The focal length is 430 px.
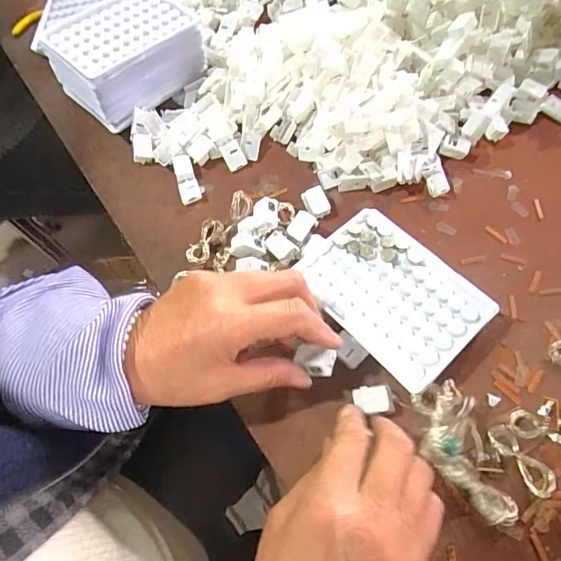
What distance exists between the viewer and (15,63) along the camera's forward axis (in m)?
0.524

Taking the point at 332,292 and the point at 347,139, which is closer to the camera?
the point at 332,292

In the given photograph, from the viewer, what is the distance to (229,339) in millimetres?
254

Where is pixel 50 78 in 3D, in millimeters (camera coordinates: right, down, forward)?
(-272, -238, 510)

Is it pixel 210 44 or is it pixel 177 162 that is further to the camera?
pixel 210 44

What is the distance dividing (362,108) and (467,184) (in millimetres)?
127

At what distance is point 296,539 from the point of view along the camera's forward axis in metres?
0.226

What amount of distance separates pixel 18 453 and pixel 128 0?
435mm

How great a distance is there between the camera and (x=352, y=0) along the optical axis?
0.505 meters

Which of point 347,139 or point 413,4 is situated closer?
point 347,139

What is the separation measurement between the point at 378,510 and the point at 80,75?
427 millimetres

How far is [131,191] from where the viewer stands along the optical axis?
423 mm

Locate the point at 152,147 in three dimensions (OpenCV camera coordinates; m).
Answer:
(-0.128, -0.133, 0.429)

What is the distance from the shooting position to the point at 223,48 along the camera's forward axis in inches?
19.15

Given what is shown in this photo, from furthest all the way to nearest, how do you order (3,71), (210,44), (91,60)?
(3,71)
(210,44)
(91,60)

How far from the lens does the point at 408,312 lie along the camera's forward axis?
32.6 cm

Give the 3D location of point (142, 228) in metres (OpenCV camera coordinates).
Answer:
(-0.132, -0.050, 0.411)

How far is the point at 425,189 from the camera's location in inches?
16.39

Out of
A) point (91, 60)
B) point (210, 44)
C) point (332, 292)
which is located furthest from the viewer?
point (210, 44)

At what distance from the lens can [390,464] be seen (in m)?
0.244

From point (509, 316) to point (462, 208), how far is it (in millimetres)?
112

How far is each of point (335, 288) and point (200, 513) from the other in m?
0.359

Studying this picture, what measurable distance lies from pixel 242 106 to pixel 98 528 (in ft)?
1.259
